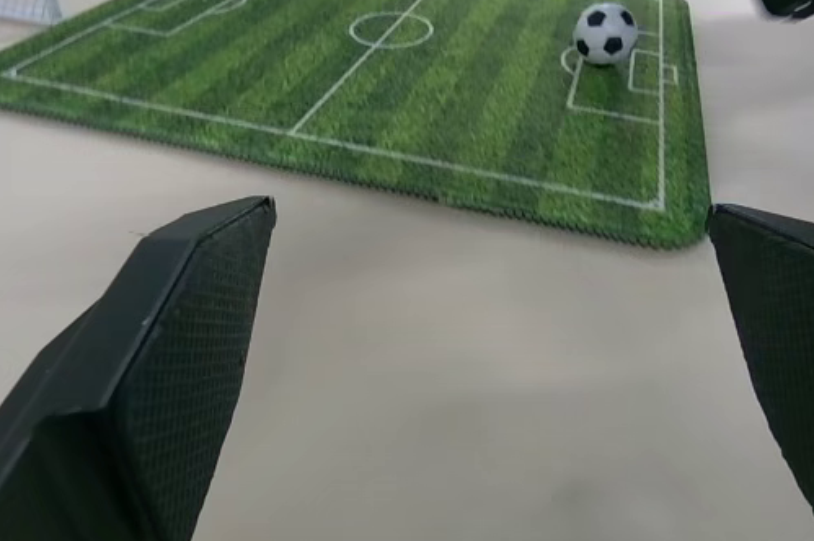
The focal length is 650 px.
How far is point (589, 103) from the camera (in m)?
0.21
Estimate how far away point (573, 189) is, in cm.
17.2
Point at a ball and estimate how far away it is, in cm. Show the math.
Pixel: (606, 35)
Edge pixels: (573, 33), (638, 33)
Apparent size = 638 − 573 = 65 px
Physical size ≈ 2.4 cm
Distance = focal length × physical size / apparent size = 650 × 2.4 / 65 = 24.0 cm
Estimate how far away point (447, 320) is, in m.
0.14
